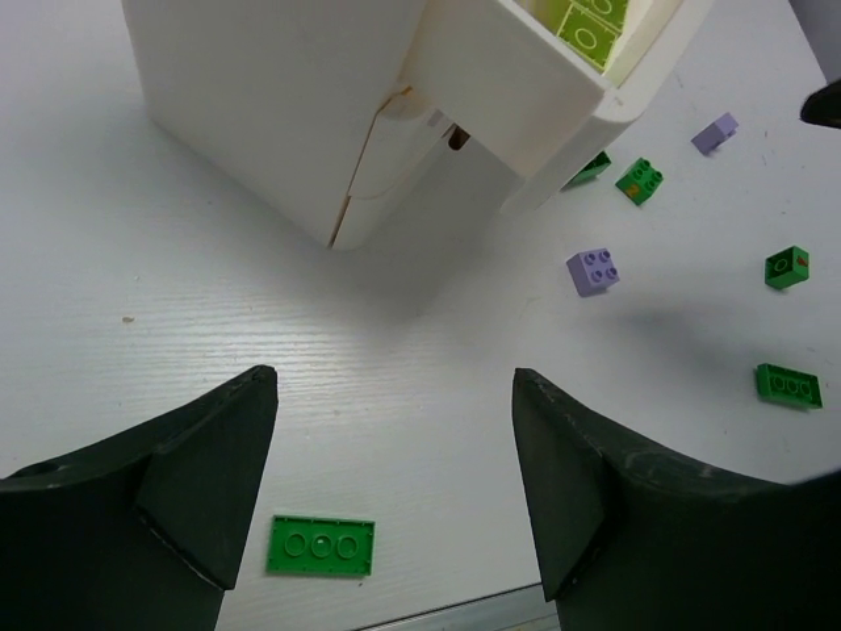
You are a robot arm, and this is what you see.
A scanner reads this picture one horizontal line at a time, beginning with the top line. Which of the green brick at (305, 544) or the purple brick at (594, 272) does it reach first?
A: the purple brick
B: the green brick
A
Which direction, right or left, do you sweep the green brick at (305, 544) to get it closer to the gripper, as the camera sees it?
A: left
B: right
B
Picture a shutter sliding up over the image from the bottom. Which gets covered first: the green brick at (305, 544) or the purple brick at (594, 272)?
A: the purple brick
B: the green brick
B
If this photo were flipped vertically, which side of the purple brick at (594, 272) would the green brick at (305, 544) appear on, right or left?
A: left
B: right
A
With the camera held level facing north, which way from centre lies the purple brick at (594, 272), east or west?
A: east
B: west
A
